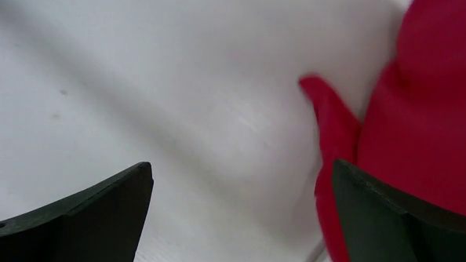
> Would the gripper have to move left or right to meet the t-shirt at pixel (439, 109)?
right
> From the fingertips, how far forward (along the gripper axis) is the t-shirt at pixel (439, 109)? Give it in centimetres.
about 9.6 cm
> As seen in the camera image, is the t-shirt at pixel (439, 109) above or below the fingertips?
above
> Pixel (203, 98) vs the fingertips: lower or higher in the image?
higher
